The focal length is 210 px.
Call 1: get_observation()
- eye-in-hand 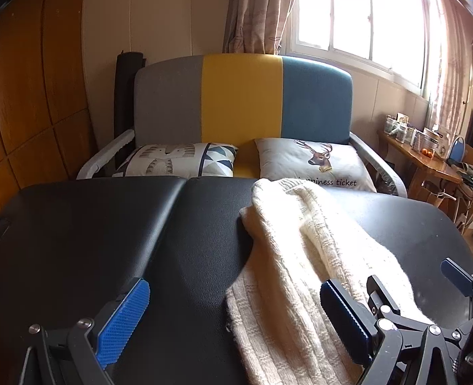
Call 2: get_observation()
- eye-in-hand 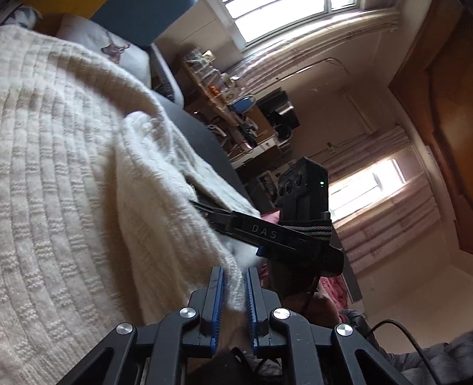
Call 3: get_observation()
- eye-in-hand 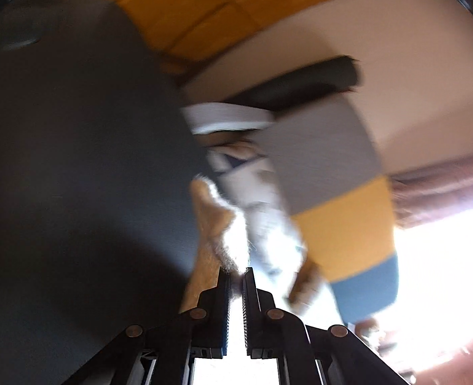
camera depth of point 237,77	996 mm
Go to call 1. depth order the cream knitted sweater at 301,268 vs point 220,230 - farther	Point 220,230
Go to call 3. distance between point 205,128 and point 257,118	279 mm
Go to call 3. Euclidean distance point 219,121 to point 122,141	275 mm
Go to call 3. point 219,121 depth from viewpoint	418 mm
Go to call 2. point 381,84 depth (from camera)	2336 mm
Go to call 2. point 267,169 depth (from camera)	3014 mm
